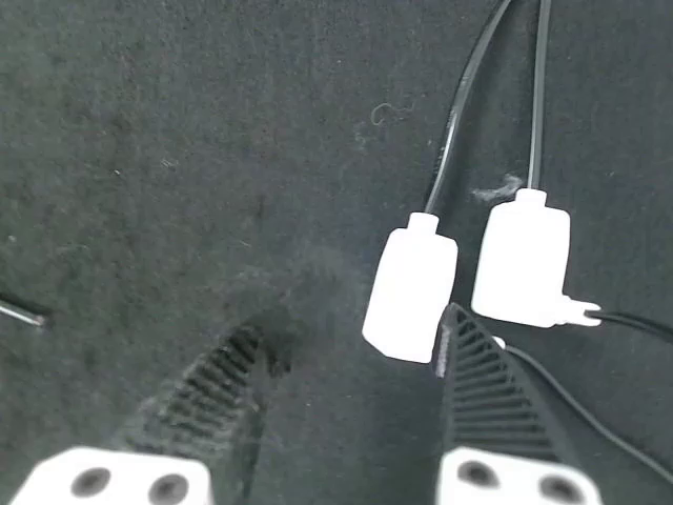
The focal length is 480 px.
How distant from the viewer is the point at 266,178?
201mm

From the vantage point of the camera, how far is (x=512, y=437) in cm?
8.5

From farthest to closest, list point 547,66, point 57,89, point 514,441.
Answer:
1. point 547,66
2. point 57,89
3. point 514,441

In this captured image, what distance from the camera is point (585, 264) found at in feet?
0.71

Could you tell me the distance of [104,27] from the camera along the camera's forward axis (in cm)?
19.0

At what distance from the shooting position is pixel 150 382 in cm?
19.9

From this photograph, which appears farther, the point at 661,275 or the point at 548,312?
the point at 661,275

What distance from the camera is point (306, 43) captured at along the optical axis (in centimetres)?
19.9

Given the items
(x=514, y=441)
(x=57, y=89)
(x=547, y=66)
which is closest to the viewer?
(x=514, y=441)

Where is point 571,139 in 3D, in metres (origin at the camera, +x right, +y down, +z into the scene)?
(0.107, -0.047, 0.213)

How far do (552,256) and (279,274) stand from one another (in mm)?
113

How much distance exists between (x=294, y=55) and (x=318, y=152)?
0.133ft

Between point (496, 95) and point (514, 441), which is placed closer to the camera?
point (514, 441)

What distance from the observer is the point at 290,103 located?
200 millimetres

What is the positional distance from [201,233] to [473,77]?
13.4 centimetres

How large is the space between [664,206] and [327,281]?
0.16 meters

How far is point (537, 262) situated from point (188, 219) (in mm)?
145

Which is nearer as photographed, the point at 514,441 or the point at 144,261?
the point at 514,441

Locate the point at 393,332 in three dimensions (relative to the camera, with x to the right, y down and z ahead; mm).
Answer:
(25, 35, 190)

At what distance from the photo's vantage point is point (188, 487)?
0.07 meters

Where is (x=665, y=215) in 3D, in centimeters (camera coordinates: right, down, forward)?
(15.3, -1.4, 21.8)

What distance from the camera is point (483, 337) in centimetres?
11.6
